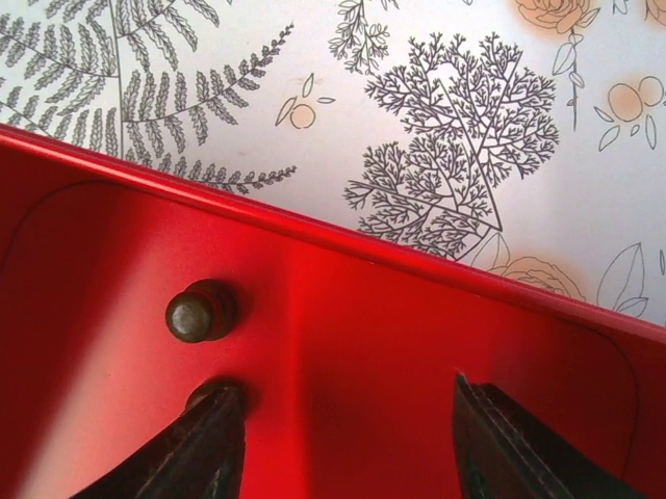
Input: How much distance separates the camera from pixel 615,131?
a: 0.092m b: 0.042m c: 0.062m d: 0.138m
Output: d
Input: Depth estimate for pixel 401,283, please.
a: 0.127m b: 0.179m
Output: a
Input: What's the length of the vector from pixel 10,445 to pixel 403,234?
a: 0.119m b: 0.064m
Output: a
Input: 0.3m — is pixel 403,234 closer than that to the camera?
a: Yes b: No
Output: a
Input: Compare pixel 395,357 with pixel 491,410: which one is closer to the camera?
a: pixel 491,410 b: pixel 395,357
Output: a
Input: Give the depth of pixel 10,445 relative to the camera.
a: 0.073m b: 0.191m c: 0.118m
Output: c
